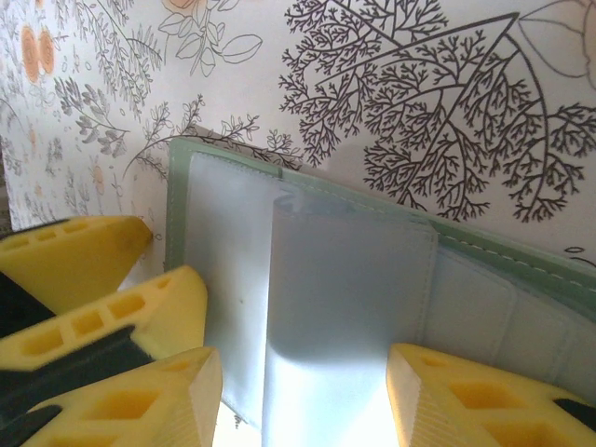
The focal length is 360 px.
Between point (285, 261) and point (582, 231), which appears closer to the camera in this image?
point (582, 231)

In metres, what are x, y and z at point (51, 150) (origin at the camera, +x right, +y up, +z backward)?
(-0.190, 0.056, -0.275)

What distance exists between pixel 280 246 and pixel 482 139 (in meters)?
0.06

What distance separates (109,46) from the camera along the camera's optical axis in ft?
0.60

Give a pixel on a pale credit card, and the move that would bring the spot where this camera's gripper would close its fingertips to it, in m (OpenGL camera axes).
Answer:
(345, 307), offset (0.011, 0.013, -0.003)

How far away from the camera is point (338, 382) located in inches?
4.03

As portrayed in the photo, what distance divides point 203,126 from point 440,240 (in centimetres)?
9.9

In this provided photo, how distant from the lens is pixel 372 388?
99 millimetres

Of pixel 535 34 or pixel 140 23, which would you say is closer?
pixel 535 34

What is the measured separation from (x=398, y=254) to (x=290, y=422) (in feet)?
0.22

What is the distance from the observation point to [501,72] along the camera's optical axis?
0.236 ft

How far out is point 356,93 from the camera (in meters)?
0.09

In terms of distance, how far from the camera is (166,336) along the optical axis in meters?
0.11

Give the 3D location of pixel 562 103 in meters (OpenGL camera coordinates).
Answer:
(0.048, 0.022, -0.066)

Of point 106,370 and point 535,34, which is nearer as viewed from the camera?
point 535,34

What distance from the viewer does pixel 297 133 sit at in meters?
0.11

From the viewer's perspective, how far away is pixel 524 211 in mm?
73
